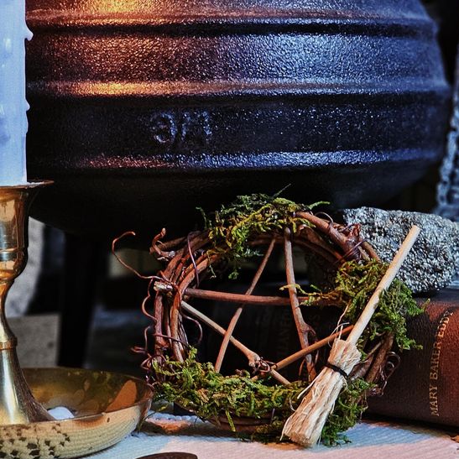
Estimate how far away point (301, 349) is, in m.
0.569
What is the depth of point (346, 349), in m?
0.547
